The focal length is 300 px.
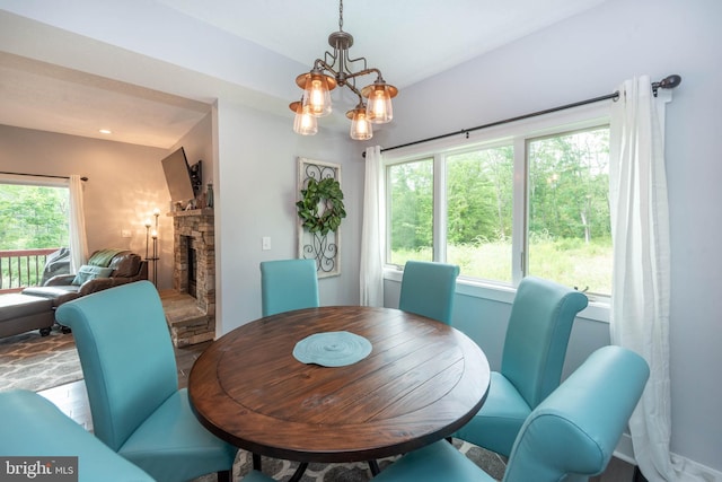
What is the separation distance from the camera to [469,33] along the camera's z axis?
2146 mm

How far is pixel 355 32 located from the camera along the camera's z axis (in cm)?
213

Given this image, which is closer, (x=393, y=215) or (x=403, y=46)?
(x=403, y=46)

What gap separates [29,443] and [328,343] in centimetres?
102

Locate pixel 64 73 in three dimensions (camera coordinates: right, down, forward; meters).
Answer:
(-2.65, -1.50, 2.69)

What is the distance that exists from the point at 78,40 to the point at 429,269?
8.37 feet

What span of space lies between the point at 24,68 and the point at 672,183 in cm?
485

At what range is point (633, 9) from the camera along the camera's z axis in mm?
1707

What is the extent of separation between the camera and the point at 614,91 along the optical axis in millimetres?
1729

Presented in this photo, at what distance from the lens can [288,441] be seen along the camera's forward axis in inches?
31.2

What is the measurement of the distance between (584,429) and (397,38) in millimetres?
2500

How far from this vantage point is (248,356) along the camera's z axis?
1.29 meters

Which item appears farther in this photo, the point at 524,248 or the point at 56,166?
the point at 56,166

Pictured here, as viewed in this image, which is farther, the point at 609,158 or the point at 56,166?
the point at 56,166

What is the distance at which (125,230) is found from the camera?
201 inches

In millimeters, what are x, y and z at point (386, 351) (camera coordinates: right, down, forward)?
(114, 496, 1349)

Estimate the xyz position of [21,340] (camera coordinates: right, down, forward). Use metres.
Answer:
(-3.88, 1.14, 3.44)

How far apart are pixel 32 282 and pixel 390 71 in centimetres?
592

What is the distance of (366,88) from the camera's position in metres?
1.49

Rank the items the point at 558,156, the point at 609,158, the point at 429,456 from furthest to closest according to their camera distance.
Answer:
the point at 558,156 > the point at 609,158 > the point at 429,456

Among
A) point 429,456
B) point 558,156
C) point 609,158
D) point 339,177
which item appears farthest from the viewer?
point 339,177

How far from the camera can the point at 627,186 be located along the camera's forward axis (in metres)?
1.65

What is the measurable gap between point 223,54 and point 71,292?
11.6ft
